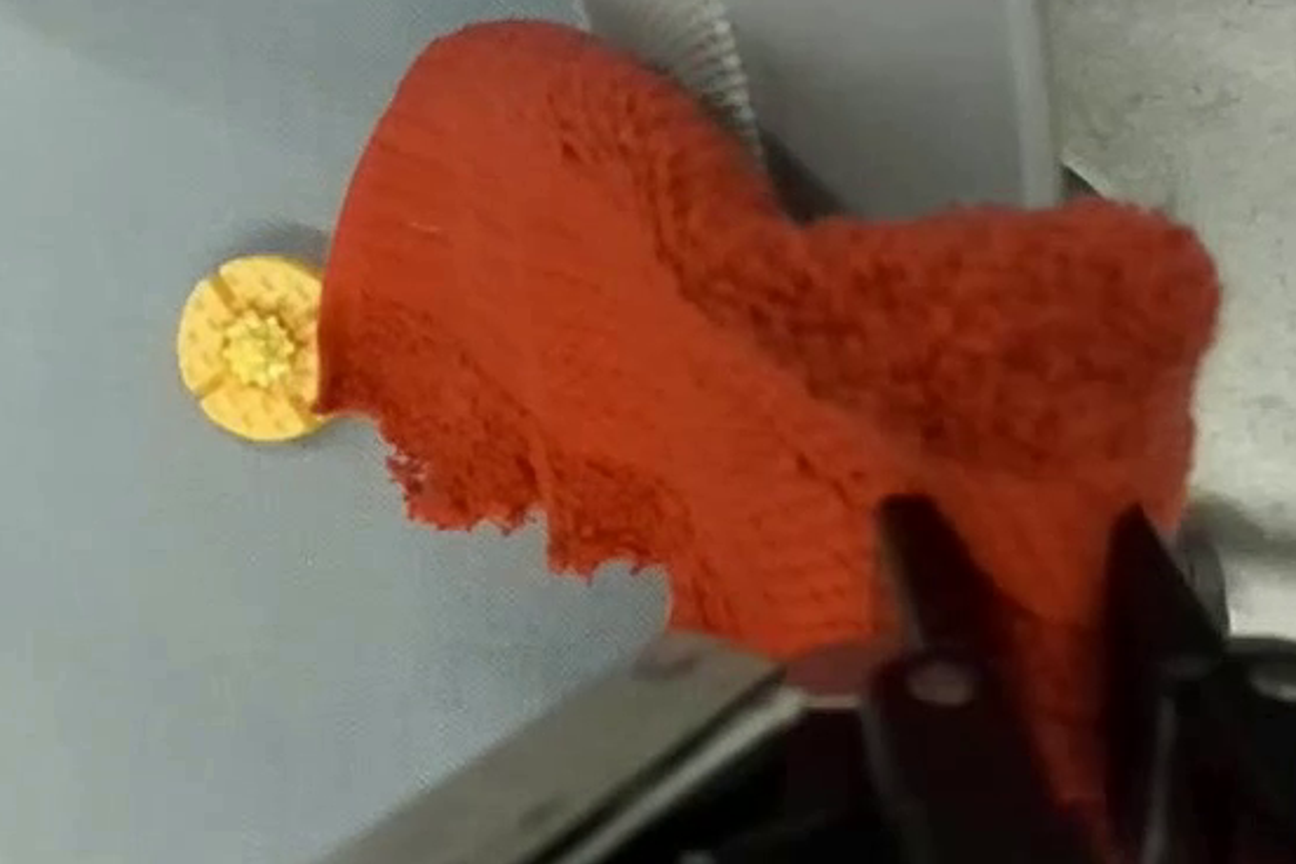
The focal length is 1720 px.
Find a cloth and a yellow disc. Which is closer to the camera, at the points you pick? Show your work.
Cloth: pixel (839, 405), depth ≈ 16.5 cm
Yellow disc: pixel (254, 304), depth ≈ 66.0 cm
Compare the depths: 16.5 < 66.0
Closer to the camera: cloth
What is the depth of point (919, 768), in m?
0.111
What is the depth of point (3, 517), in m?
0.723
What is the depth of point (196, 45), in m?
0.664
